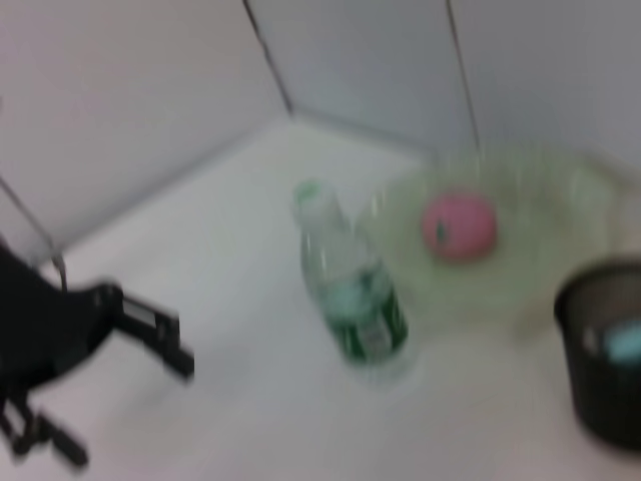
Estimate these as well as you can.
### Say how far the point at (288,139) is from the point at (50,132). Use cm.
Approximately 32 cm.

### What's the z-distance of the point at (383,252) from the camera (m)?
Approximately 0.56 m.

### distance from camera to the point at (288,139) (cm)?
Approximately 90 cm.

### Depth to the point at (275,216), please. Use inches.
Approximately 29 in.

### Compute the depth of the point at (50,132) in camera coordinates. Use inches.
Approximately 31 in.

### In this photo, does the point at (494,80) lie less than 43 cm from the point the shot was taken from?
No.

